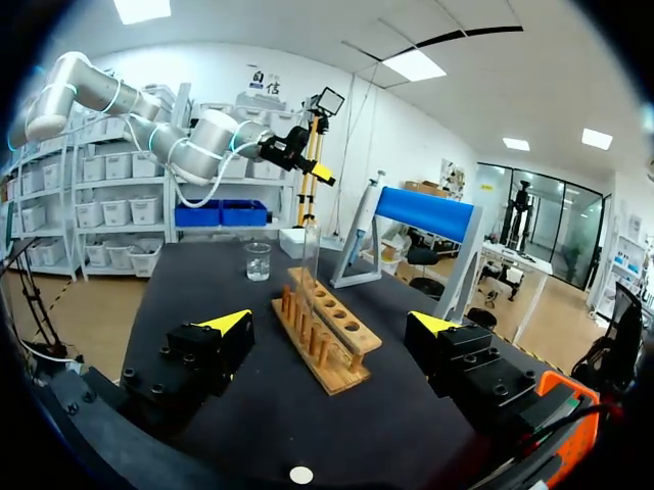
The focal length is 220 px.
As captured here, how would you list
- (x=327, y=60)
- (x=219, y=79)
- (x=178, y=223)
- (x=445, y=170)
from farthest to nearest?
(x=445, y=170) > (x=327, y=60) > (x=219, y=79) > (x=178, y=223)

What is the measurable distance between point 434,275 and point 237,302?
7.700 feet

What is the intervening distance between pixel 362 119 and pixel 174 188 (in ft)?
8.28

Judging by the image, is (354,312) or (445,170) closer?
(354,312)

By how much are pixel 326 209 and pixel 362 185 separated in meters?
0.68

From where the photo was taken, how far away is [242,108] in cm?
151.8

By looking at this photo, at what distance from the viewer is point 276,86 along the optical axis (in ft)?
6.59

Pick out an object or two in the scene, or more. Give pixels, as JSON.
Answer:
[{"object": "rack", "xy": [327, 338]}]

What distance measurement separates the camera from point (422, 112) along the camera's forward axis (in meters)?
3.27

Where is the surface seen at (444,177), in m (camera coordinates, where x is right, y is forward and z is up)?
(2.391, 4.010, 1.305)

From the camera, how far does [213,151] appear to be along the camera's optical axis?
1.291ft

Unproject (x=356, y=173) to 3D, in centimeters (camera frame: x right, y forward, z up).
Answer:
(34.7, 292.8, 92.1)

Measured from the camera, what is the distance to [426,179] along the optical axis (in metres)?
3.76

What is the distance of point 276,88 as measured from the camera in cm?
201.9

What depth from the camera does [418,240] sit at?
3.21 m

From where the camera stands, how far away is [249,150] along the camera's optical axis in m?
0.47

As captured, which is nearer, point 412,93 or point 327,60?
point 327,60

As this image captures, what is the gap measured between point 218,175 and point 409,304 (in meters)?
1.74
